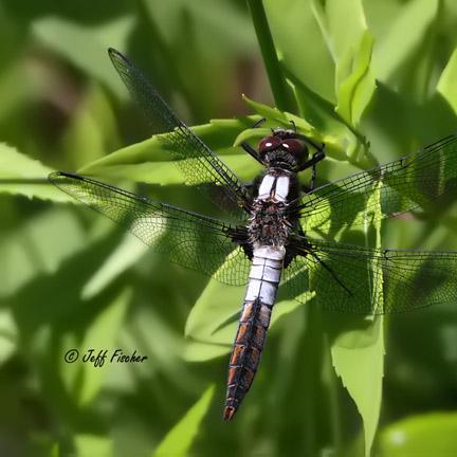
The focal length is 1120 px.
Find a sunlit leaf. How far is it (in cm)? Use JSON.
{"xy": [161, 160], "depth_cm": 15.1}
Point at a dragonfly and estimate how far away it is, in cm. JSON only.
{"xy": [287, 223], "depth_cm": 15.6}
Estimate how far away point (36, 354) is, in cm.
17.5
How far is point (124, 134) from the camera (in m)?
0.178
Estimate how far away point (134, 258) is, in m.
0.173
